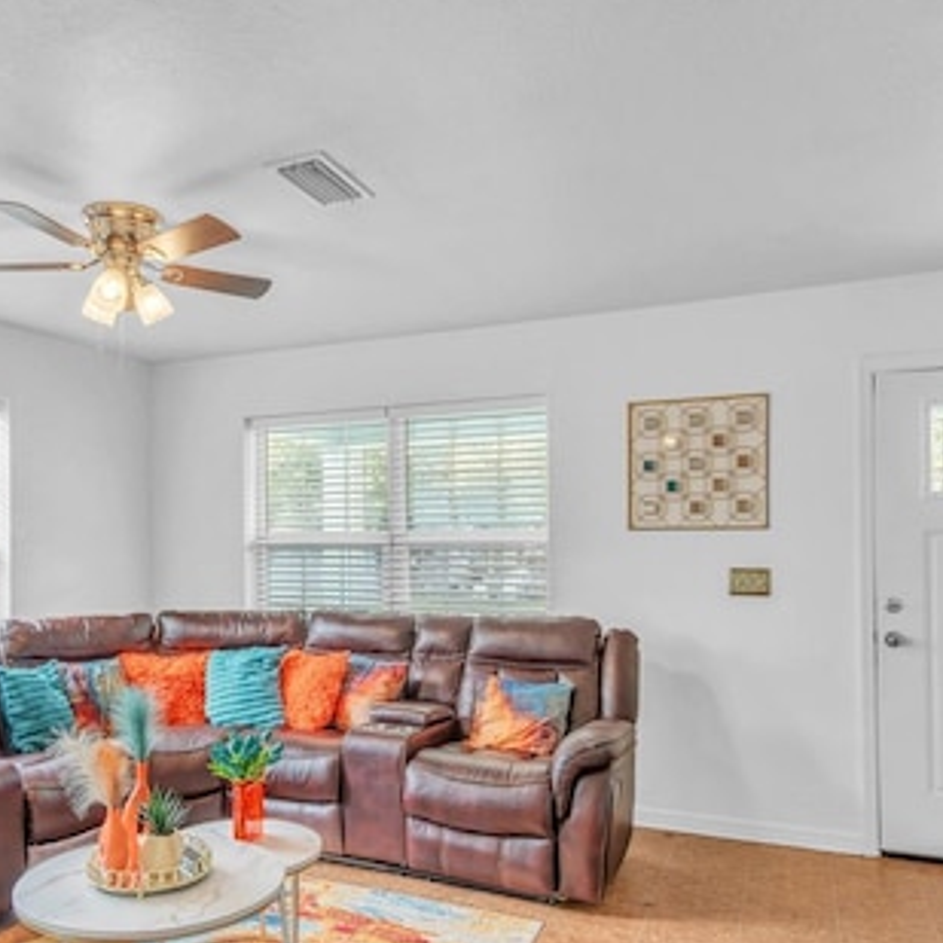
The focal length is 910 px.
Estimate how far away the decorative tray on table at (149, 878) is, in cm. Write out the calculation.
Endpoints: (87, 878), (212, 852)
Real size ≈ 32.4 cm
Apparent size = sqrt((212 - 87)^2 + (878 - 852)^2) = 128 px
Distance from the camera = focal length * real size / apparent size = 910 * 32.4 / 128 = 230.3 cm
